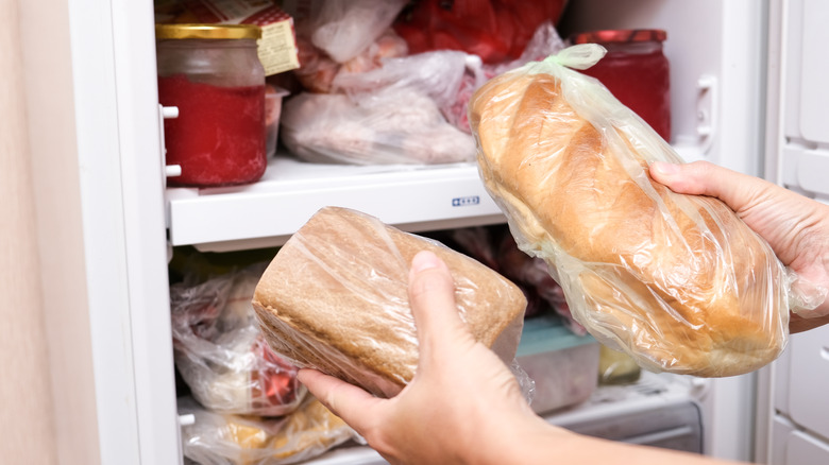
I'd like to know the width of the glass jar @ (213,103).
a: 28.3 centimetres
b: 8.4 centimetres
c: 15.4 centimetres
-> b: 8.4 centimetres
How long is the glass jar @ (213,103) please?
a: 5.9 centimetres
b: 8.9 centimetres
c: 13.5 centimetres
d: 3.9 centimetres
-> c: 13.5 centimetres
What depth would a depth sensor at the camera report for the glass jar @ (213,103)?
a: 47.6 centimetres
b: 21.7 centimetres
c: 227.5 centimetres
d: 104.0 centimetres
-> d: 104.0 centimetres
